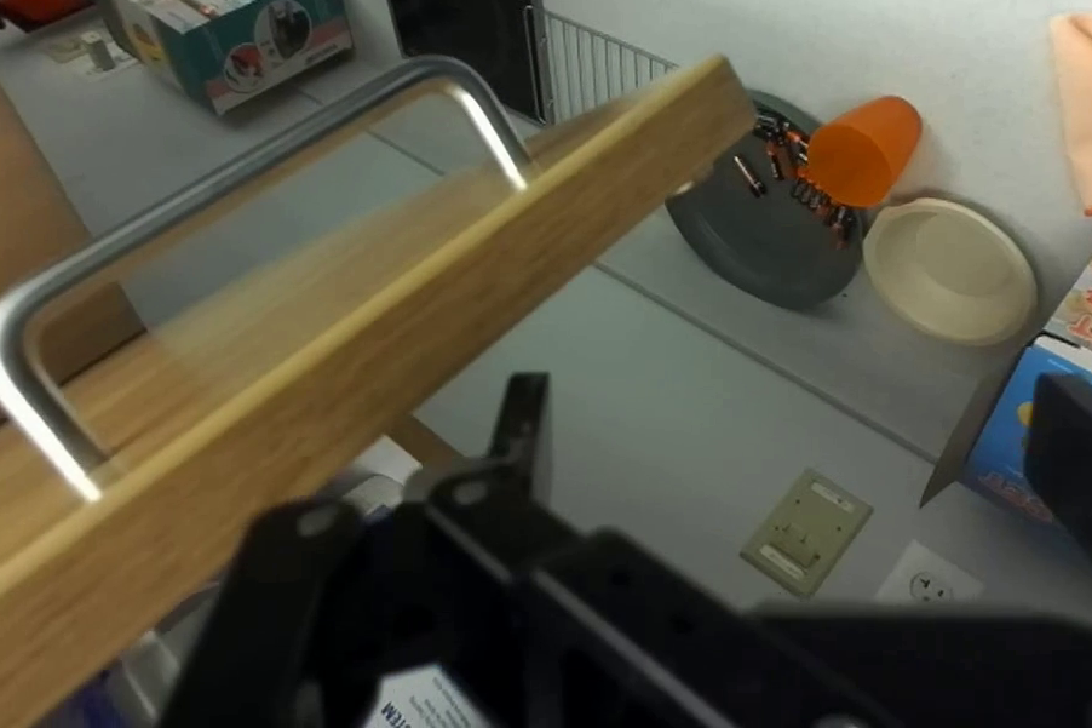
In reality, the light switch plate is seventy-three millimetres wide.
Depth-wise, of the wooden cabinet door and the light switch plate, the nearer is the wooden cabinet door.
